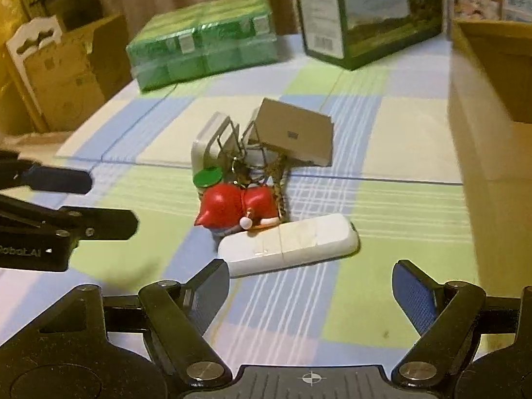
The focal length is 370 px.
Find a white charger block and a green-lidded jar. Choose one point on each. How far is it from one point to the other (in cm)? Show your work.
White charger block: pixel (208, 140), depth ~ 34.1 cm
Green-lidded jar: pixel (209, 179), depth ~ 33.9 cm
Difference across the image ~ 3.8 cm
Depth difference = 34.1 - 33.9 = 0.2 cm
Distance = sqrt(difference across the image**2 + depth difference**2) = sqrt(3.8**2 + 0.2**2) = 3.8 cm
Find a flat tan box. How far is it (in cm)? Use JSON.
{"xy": [295, 133], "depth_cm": 39.2}
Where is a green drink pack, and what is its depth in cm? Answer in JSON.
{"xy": [203, 40], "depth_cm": 56.9}
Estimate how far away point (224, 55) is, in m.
0.592
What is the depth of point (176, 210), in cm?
35.5
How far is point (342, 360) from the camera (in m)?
0.215
